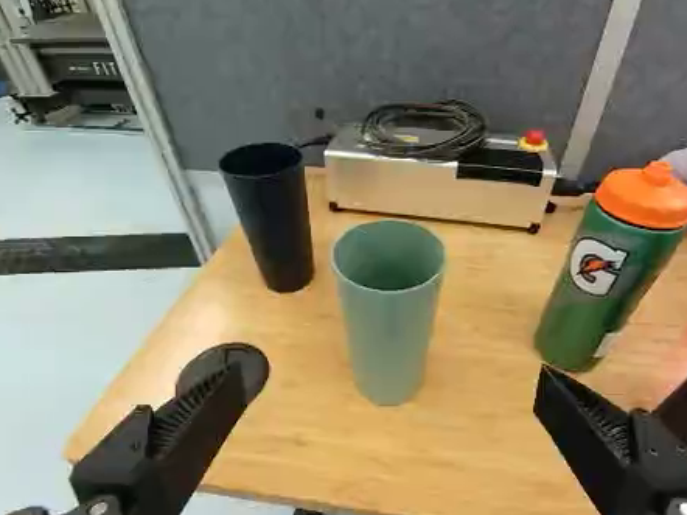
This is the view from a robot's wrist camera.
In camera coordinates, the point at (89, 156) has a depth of 8.9 feet.
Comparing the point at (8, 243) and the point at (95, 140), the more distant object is the point at (95, 140).
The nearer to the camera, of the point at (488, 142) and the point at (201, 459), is the point at (201, 459).
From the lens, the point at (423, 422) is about 1.1 feet away.
